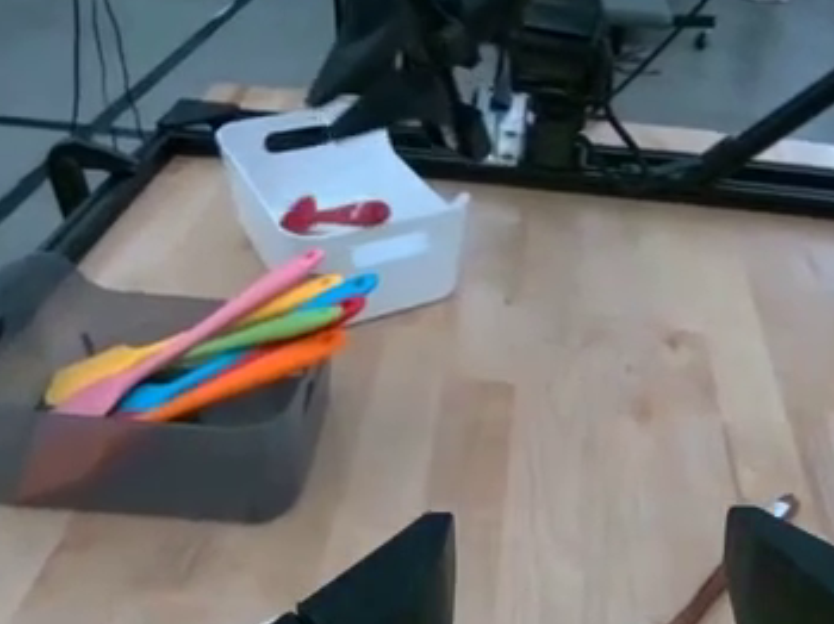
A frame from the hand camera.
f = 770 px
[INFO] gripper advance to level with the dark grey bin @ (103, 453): 253 millimetres
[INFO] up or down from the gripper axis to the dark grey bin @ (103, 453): down
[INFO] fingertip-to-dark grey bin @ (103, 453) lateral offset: left 216 millimetres
